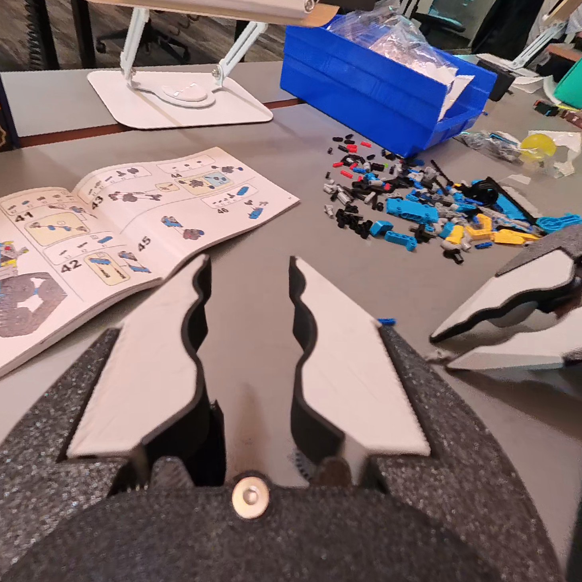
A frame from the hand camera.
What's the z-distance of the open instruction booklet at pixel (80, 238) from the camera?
Around 21.4 cm.

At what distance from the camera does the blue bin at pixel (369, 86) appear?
Roughly 47.2 cm from the viewpoint.

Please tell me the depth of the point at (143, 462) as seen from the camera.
6.0 cm.

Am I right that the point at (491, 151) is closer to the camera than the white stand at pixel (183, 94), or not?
No

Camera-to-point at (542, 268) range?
The point at (542, 268) sits about 24.5 cm away.

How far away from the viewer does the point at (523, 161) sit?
The camera is 58.6 cm from the point at (523, 161).

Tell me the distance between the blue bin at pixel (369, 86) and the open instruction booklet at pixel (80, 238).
About 44.6 cm.

